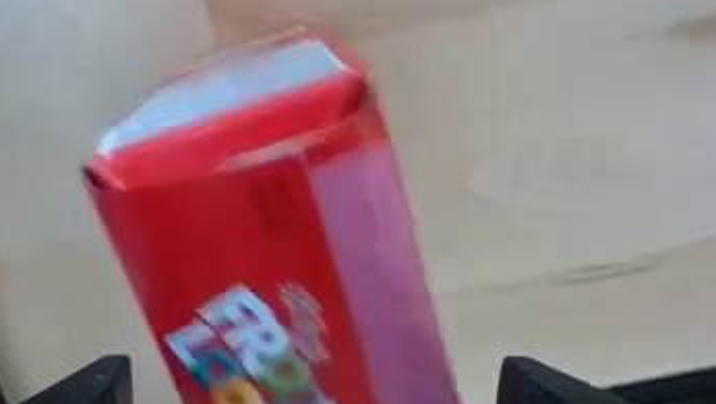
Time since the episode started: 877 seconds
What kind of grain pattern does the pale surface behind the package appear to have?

Wood

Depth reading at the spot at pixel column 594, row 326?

25.7 centimeters.

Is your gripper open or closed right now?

It's open.

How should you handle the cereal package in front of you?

Grip it gently by its sides so the thin cardboard doesn't get crushed.

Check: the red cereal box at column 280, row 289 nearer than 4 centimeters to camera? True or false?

False.

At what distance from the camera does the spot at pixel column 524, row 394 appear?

10.0 centimeters.

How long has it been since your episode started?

877 seconds

